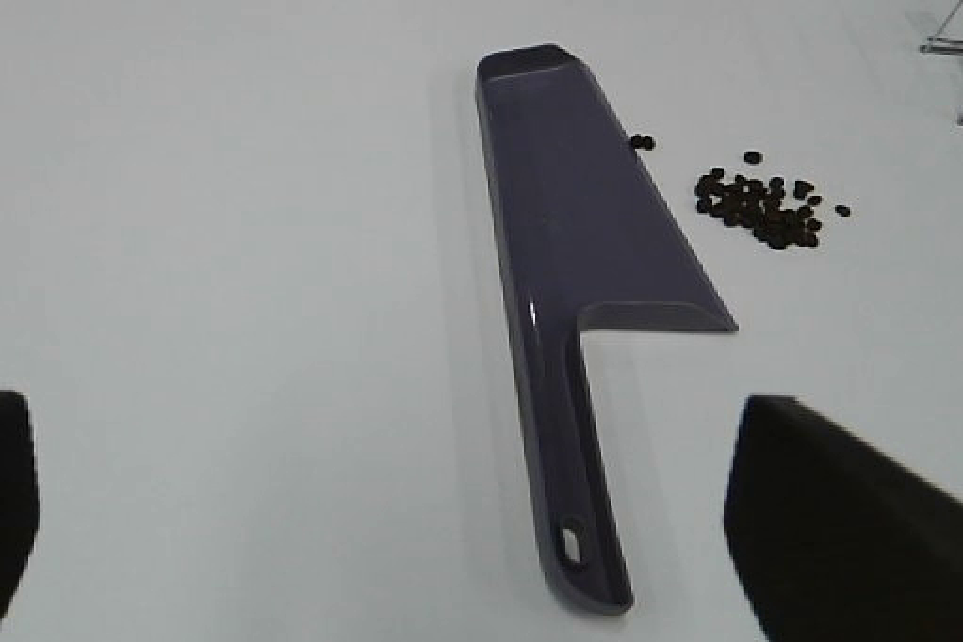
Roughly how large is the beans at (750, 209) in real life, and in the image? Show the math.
Physical span ≈ 6.3 cm
Opposite edges: (696, 201), (819, 219)
Span in the image = √((819 - 696)² + (219 - 201)²) = 124 px
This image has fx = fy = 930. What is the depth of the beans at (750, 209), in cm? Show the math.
Depth = focal length · physical span / span in the image = 930 · 6.3 / 124 = 47.2 cm
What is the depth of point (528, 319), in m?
0.43
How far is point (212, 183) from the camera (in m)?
0.47
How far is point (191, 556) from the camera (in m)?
0.35
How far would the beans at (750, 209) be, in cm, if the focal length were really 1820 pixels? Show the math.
Depth = focal length · physical span / span in the image = 1820 · 6.3 / 124 = 92.5 cm
